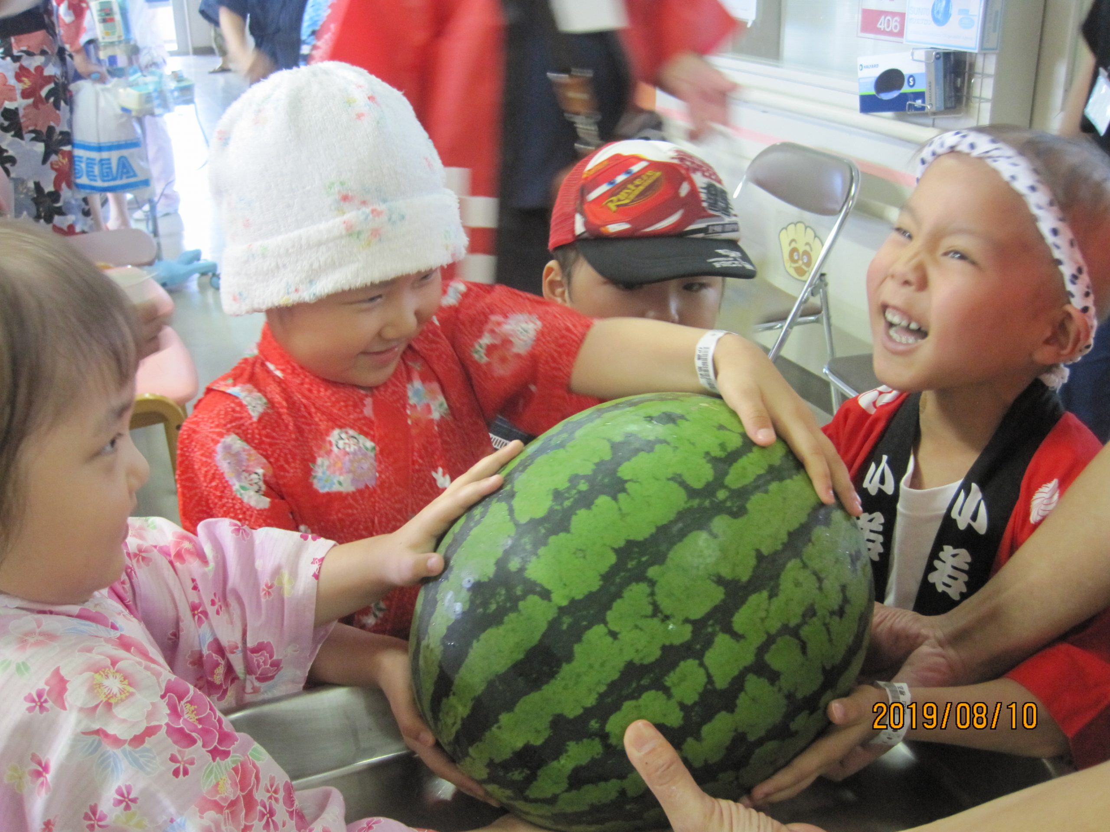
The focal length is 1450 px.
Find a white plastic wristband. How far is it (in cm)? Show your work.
Position in the image: (898, 719)
Opposite edges: (889, 747), (900, 682)
Span in pixels = √((900 - 889)² + (747 - 682)²) = 66 px
Actual span ≈ 4.8 cm
Depth = focal length × actual span / span in pixels = 1450 × 4.8 / 66 = 105.5 cm
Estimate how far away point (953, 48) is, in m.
2.404
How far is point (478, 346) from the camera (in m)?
1.356
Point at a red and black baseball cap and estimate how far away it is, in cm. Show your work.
Position in the image: (648, 214)
Opposite edges: (559, 192), (750, 261)
Span in pixels = √((750 - 559)² + (261 - 192)²) = 203 px
Actual span ≈ 21.7 cm
Depth = focal length × actual span / span in pixels = 1450 × 21.7 / 203 = 155.0 cm
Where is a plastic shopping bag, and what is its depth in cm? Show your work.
Position in the image: (107, 143)
Opposite edges: (84, 81), (140, 201)
Span in pixels = √((140 - 84)² + (201 - 81)²) = 132 px
Actual span ≈ 32.0 cm
Depth = focal length × actual span / span in pixels = 1450 × 32.0 / 132 = 351.5 cm
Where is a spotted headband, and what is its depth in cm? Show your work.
Position in the image: (1039, 212)
Opposite edges: (972, 130), (1092, 345)
Span in pixels = √((1092 - 972)² + (345 - 130)²) = 246 px
Actual span ≈ 20.3 cm
Depth = focal length × actual span / span in pixels = 1450 × 20.3 / 246 = 119.7 cm
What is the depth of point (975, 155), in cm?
123.2
